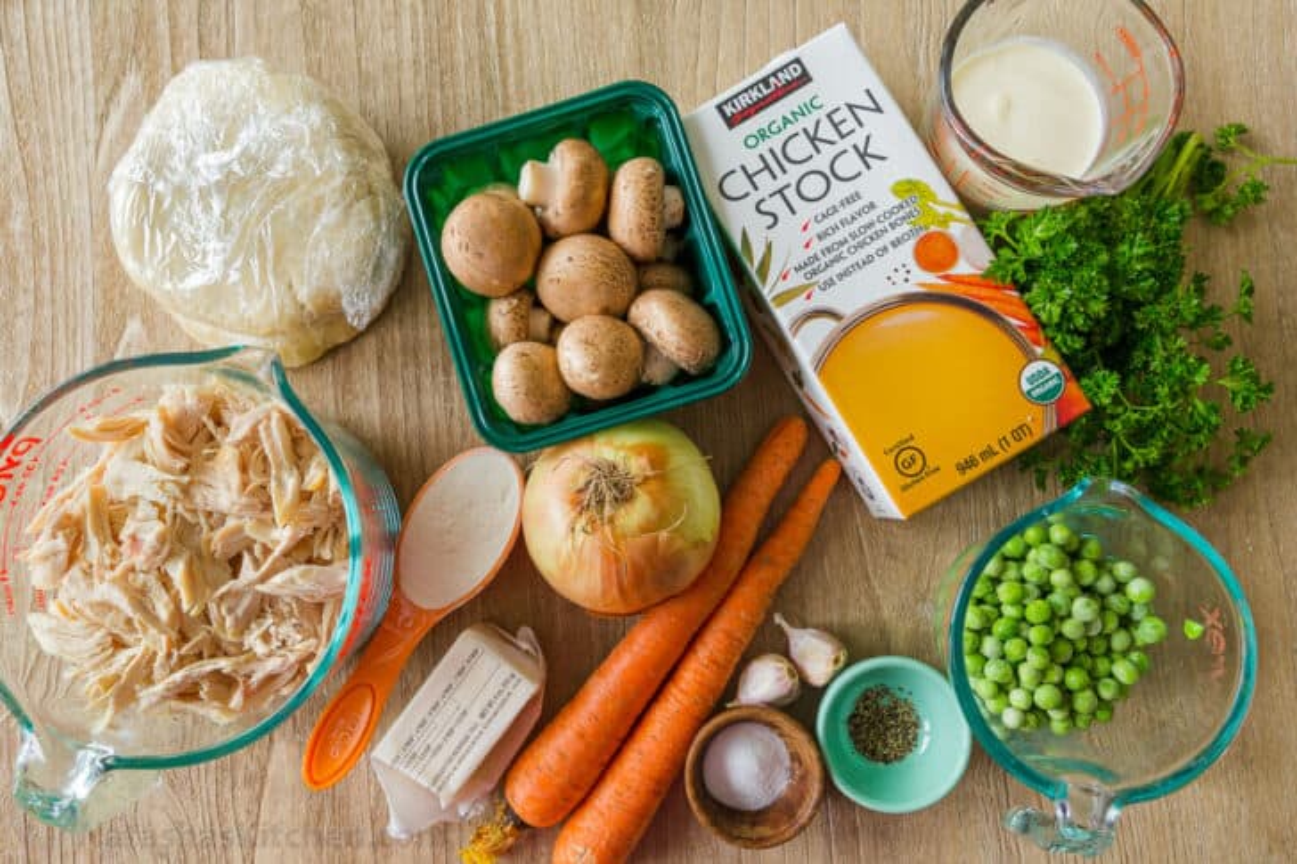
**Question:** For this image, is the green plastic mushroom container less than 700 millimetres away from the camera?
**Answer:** Yes

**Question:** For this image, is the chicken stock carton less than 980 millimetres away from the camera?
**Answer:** Yes

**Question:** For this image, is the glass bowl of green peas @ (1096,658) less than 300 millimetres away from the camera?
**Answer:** No

